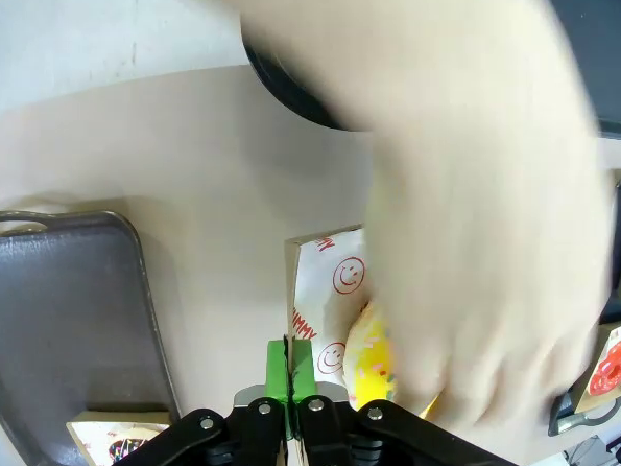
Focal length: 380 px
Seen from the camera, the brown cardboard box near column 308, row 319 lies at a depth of 15.7 cm.
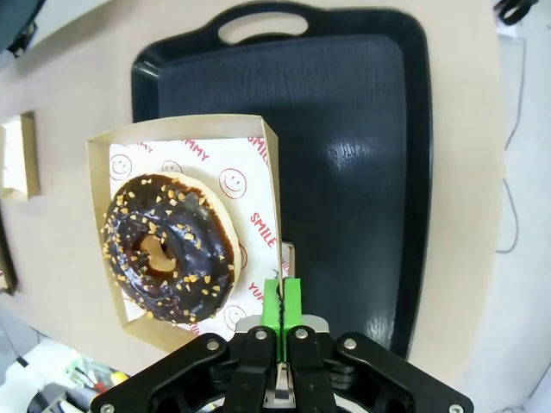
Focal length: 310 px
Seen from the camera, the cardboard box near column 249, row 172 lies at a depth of 15.7 cm.
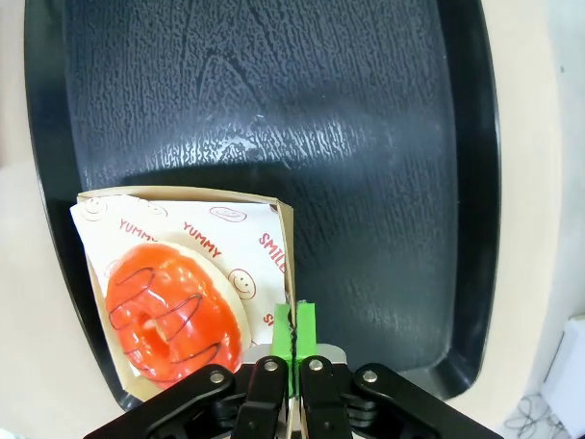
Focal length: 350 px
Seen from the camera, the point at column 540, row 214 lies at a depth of 21.6 cm.
